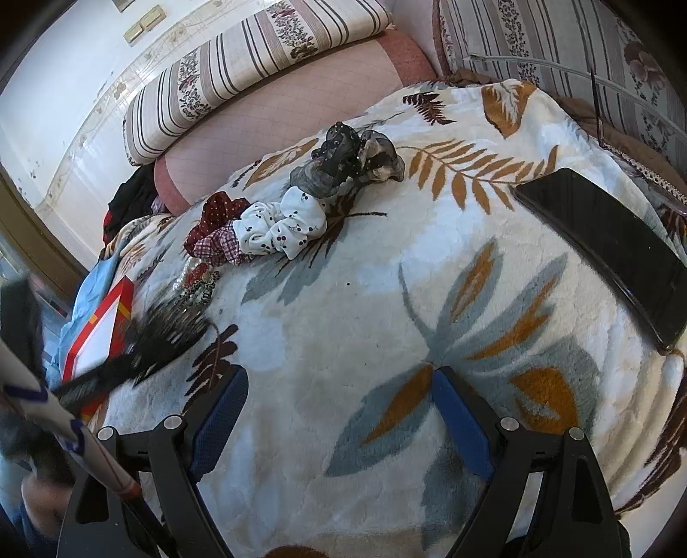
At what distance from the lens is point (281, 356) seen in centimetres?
16.3

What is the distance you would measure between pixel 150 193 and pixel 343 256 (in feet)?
2.675

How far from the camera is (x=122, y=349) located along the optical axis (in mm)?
252

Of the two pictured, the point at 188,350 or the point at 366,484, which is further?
the point at 188,350

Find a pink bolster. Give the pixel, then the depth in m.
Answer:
[279, 128], 0.503 m

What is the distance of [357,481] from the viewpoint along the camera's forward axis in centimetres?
10.2

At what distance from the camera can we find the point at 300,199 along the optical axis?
0.680ft

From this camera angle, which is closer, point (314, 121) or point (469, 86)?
point (469, 86)

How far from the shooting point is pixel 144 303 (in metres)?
0.320

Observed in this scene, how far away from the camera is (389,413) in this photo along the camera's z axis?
0.380 feet

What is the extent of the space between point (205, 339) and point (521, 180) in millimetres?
308

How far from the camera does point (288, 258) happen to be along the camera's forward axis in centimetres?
22.3

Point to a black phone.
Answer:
(609, 249)

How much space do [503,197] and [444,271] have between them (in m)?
0.089

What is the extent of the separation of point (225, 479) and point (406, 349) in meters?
0.135

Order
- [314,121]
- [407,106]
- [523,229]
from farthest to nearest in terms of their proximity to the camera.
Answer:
1. [314,121]
2. [407,106]
3. [523,229]

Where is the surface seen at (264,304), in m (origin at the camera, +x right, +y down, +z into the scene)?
(-0.059, 0.007, 0.203)

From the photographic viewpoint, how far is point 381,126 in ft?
1.092

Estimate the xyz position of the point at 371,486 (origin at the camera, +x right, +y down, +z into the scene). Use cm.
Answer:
(1.5, 8.8, 9.8)
